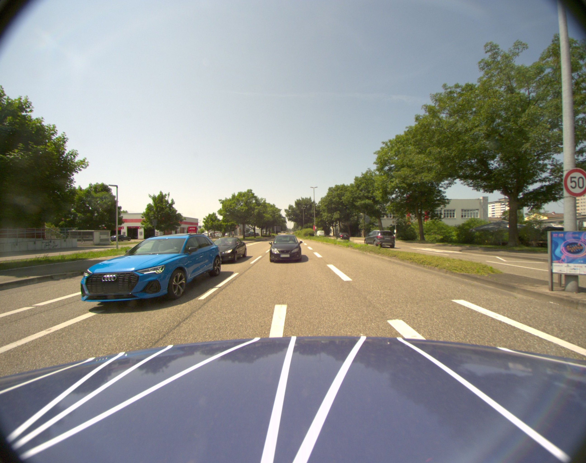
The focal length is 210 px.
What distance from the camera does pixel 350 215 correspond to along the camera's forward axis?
64358 mm

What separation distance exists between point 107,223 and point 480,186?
155ft

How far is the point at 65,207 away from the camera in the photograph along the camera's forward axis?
11.2 metres

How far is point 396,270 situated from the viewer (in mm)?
8230

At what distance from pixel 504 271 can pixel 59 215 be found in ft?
69.0

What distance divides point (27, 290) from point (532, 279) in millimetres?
16926

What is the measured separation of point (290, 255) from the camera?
33.5 ft

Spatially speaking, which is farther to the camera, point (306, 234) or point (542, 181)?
point (306, 234)

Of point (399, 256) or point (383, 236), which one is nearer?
point (399, 256)

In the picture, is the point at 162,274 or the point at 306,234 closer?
the point at 162,274

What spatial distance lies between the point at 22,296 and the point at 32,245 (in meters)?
18.3

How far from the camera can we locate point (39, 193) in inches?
398

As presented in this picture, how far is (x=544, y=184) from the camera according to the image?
15499 millimetres

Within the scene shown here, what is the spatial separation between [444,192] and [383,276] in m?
25.9

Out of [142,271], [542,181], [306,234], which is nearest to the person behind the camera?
[142,271]

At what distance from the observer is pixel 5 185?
8.72 metres

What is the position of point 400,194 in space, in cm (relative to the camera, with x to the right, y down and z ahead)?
(1583, -589, 3055)

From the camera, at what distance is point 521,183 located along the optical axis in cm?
1560

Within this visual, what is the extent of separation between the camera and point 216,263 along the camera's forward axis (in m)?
7.59

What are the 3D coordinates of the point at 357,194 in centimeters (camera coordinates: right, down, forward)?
(1184, -734, 3848)

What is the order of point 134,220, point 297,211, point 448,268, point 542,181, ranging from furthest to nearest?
1. point 297,211
2. point 134,220
3. point 542,181
4. point 448,268

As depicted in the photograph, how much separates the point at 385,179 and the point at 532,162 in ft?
40.8

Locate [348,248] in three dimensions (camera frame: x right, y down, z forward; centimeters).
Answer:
(470, 123, 1764)
